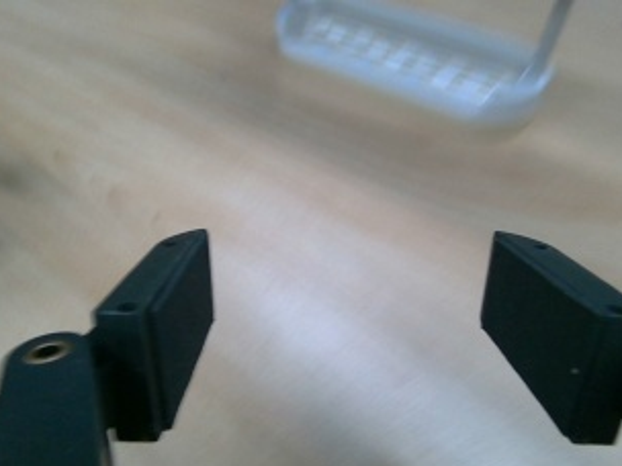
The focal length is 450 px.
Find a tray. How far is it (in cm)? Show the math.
Position in the image: (412, 56)
Opposite edges: (303, 63), (549, 63)
Size in pixels = 549 - 303 = 246 px
Real size ≈ 14.3 cm
Distance = focal length · real size / size in pixels = 450 · 14.3 / 246 = 26.2 cm
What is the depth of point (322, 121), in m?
0.233
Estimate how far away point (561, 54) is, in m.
0.287
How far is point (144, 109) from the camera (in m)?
0.238
